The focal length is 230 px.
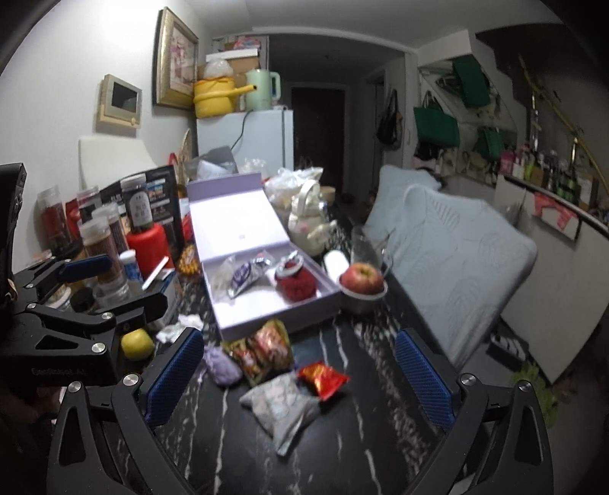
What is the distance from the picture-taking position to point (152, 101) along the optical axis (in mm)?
644

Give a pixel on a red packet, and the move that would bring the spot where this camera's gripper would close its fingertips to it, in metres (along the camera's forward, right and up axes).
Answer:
(324, 379), offset (0.147, 0.030, -0.119)

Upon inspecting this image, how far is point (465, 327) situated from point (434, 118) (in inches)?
72.66

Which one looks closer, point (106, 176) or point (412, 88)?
point (106, 176)

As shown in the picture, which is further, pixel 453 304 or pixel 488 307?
pixel 453 304

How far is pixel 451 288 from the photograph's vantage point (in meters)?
0.488

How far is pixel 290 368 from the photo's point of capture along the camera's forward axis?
0.331 meters

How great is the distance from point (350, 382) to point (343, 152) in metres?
4.024

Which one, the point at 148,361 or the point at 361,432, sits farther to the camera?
the point at 148,361

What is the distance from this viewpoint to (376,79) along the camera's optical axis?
2.246 meters

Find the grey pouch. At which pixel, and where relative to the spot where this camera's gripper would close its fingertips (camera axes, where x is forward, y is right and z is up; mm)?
[282,404], offset (108, -22, -132)

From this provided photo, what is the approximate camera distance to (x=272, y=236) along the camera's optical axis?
0.577m

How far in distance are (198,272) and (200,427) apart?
364 mm

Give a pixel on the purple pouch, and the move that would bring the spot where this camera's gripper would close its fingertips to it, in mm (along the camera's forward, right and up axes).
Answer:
(221,366), offset (168, -113, -115)

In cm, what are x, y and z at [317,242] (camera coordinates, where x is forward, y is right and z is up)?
(58.0, 4.3, 4.3)

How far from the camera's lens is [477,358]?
40.19 inches

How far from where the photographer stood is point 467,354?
410mm

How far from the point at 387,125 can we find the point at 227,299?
232.6 cm

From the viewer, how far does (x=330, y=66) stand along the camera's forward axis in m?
2.252

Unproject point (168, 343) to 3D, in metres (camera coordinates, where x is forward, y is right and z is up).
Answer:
(0.357, -0.237, -0.151)
